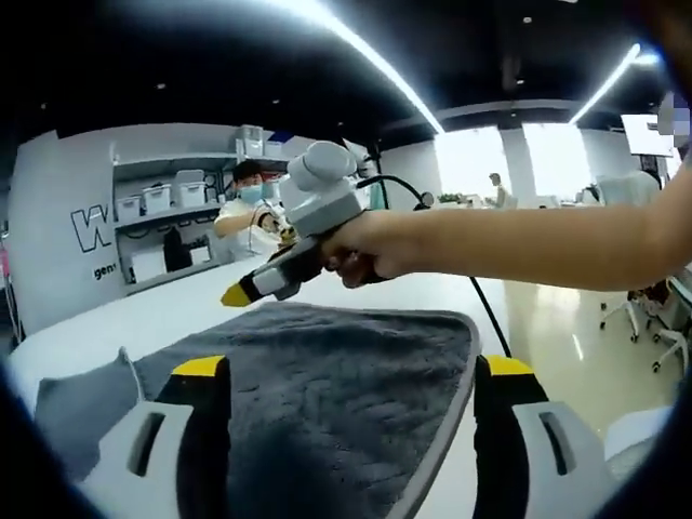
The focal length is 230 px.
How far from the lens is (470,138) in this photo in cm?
426.3

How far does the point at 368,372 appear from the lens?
6.30 inches

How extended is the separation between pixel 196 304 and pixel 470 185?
5.412 meters

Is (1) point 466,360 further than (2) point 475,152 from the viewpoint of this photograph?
No

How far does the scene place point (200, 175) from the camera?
188.5 centimetres

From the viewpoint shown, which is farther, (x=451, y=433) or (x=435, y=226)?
(x=435, y=226)

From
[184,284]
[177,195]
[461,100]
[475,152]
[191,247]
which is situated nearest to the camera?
[184,284]

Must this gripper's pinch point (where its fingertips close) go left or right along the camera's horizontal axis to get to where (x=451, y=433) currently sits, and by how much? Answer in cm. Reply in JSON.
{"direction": "right", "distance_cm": 5.8}

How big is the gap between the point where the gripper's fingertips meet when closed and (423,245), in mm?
94

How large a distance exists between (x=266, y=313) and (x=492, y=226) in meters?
0.310

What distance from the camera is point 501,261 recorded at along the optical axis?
0.458 feet

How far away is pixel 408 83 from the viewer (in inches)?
95.23

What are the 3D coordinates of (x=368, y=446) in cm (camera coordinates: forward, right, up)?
(9.5, 1.0, -10.2)

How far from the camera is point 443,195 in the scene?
3.600 meters

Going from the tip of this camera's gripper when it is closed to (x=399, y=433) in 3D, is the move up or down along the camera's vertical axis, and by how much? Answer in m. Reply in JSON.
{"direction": "down", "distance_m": 0.047}

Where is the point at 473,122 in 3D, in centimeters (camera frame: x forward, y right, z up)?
(405.6, 283.3, 315.9)

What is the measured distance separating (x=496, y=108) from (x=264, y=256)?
533.3 cm

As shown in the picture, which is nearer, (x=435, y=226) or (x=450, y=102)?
(x=435, y=226)

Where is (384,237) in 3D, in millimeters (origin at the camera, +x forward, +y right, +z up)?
(186, 28, 18)

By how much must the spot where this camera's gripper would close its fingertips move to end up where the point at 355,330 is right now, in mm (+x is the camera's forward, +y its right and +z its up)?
(90, 7, -18)

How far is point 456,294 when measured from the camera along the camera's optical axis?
30.1cm

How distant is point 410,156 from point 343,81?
116.22 inches

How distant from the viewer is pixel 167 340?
0.257m

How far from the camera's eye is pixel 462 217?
0.156 m

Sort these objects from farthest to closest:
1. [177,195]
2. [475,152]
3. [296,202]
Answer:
[475,152]
[177,195]
[296,202]

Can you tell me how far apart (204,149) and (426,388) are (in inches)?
132.50

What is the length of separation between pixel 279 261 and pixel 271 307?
161 millimetres
